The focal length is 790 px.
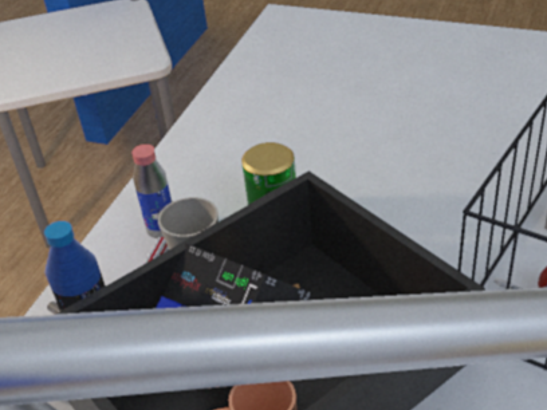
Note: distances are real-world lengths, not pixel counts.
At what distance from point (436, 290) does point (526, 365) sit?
0.467 ft

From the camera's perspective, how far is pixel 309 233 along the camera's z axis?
3.596ft

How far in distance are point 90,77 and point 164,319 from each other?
159.0 cm

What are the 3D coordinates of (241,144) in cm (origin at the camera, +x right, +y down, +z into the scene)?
(-5.2, -10.1, 131.9)

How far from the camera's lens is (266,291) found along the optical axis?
0.810 m

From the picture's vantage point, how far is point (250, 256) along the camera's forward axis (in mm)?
1037

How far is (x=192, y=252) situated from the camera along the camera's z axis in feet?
3.080

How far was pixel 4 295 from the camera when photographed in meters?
2.017

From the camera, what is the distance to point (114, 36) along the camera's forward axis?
6.708ft

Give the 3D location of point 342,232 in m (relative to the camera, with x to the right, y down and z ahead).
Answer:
(0.090, 0.036, 1.030)

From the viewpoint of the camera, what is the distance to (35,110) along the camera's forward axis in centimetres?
268.3

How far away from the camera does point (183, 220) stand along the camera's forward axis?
3.550 ft
